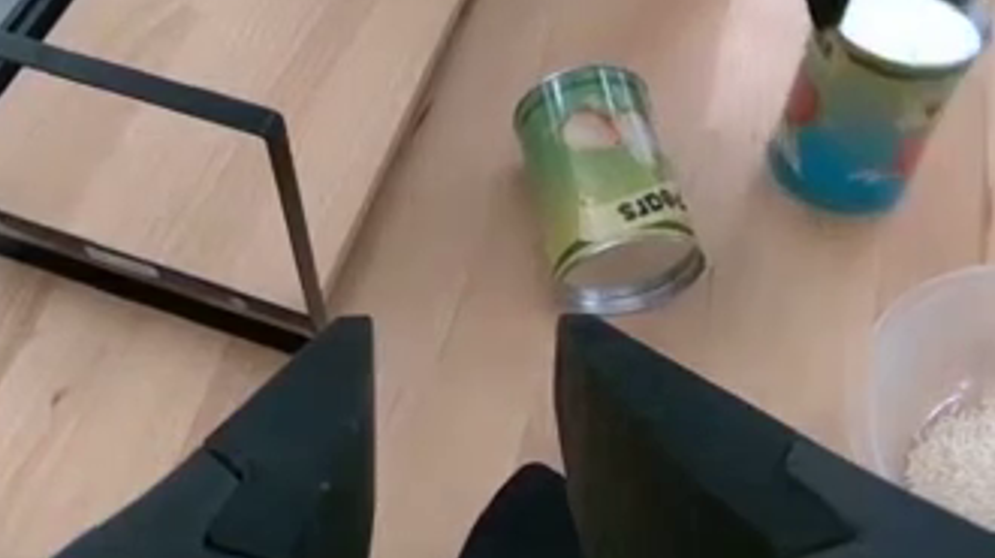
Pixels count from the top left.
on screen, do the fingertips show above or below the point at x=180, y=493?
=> The fingertips appear above the point at x=180, y=493 in the shot.
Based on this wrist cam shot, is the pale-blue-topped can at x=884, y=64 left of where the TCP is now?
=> no
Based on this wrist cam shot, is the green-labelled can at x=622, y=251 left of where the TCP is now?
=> no
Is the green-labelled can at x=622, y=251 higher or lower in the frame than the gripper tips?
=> In the frame, the green-labelled can at x=622, y=251 appears higher than the gripper tips.
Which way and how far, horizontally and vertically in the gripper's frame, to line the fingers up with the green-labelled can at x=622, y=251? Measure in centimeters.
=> In the gripper frame, pointing the fingers straight at the green-labelled can at x=622, y=251 calls for a shift of 9.3 centimeters right and 11.2 centimeters down.
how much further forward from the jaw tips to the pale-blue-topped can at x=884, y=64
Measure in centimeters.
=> Close to 30.4 centimeters.
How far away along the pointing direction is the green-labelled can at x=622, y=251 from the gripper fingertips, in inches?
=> That'd be 11.6 inches.
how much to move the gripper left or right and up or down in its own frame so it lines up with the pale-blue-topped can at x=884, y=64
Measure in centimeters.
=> It's 19.8 centimeters right and 3.2 centimeters down in the gripper's frame.
